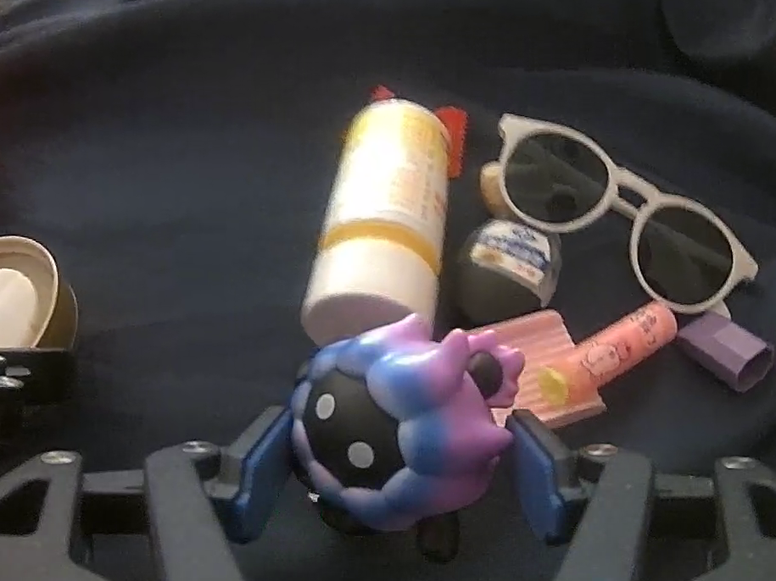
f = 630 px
In the picture, does the path from the pink lip balm to the white-and-yellow bottle go down or up? -> Up.
The dark round container at 510,264 stays put; if you carried the white-and-yellow bottle there, would you move it right or left across the image? -> Right.
Can you confirm whether the dark round container at 510,264 is narrower than 24 millimeters? -> Nope.
If the pink lip balm at 620,349 marks the destination, how far should the dark round container at 510,264 travel left/right, up/down and forward/back as the camera sees it? (in mm) -> 35 millimeters to the right, 30 millimeters down and 26 millimeters back.
